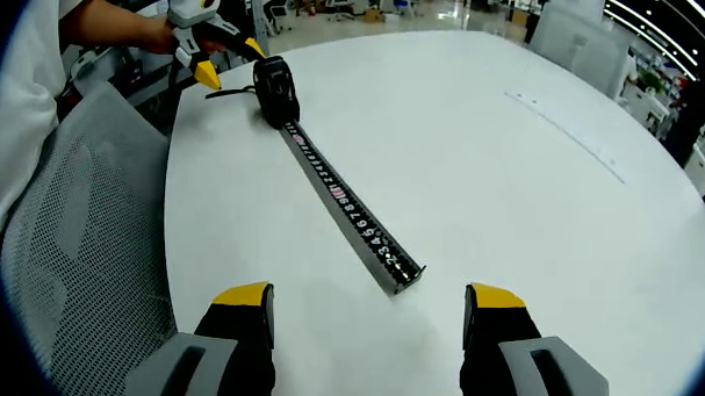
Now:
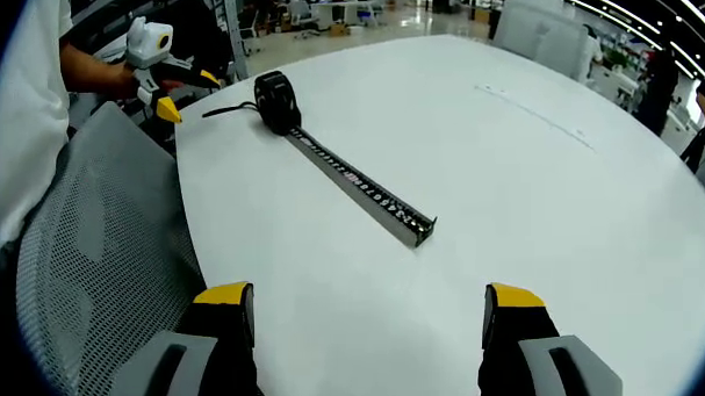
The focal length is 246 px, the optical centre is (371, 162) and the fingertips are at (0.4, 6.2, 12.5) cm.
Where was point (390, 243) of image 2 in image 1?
[368, 279]
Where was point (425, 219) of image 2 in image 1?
[413, 264]
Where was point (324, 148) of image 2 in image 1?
[316, 150]
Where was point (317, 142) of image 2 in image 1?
[310, 141]
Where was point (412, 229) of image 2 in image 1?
[395, 272]
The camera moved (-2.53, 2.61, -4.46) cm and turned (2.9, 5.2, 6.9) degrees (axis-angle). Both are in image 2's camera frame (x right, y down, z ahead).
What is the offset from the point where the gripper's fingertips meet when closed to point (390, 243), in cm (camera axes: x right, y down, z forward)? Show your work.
Match in image 1: (368, 279)
Lens distortion: too large to triangulate
Estimated depth ≈ 20.2 cm
Right of the camera ≈ 1.6 cm
Down from the camera ≈ 6.9 cm
From the fingertips = (right, down, depth) − fingertips = (1.6, 6.9, 20.2) − (0.4, 6.2, 12.5) = (1.2, 0.7, 7.7) cm
Between the fingers? no
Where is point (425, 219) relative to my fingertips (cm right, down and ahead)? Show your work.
Match in image 1: (413, 264)
Lens distortion: small
With the camera's turn undone = (413, 264) rotated by (-2.9, -5.2, -6.9) degrees = (404, 273)
Parallax in y = 273 − 219 = 54 px
Pixels from centre = 273 − 162 = 111 px
Depth = (focal length × move down − pixels from centre × move ahead) ÷ parallax = (246 × 2.61 − 111 × (-4.46)) ÷ 54 = (642.06 − (-495.06)) ÷ 54 = 1137.12 ÷ 54 = 21.1 cm
Right of the camera ≈ 4.8 cm
Down from the camera ≈ 5.0 cm
From the fingertips = (right, down, depth) − fingertips = (4.8, 5.0, 21.1) − (0.4, 6.2, 12.5) = (4.4, -1.2, 8.6) cm
Between the fingers? no
